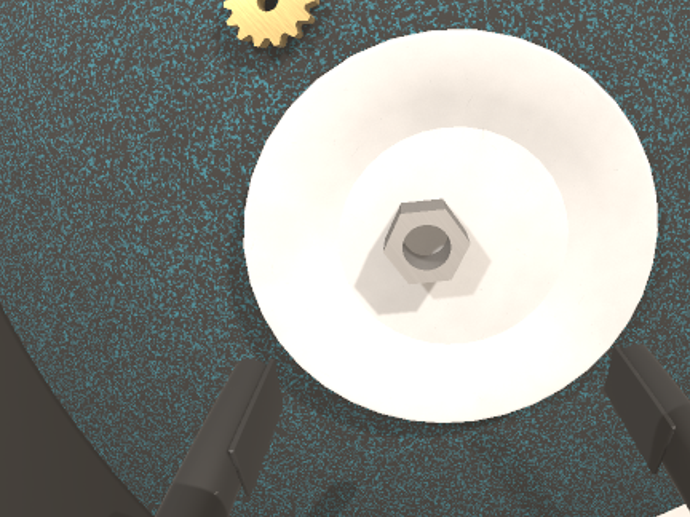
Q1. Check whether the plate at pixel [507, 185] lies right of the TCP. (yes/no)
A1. Yes

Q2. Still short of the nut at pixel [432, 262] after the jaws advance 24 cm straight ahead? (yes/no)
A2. No

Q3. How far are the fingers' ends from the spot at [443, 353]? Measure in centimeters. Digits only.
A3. 14.4

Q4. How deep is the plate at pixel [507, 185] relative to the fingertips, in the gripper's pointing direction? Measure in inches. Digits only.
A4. 4.9

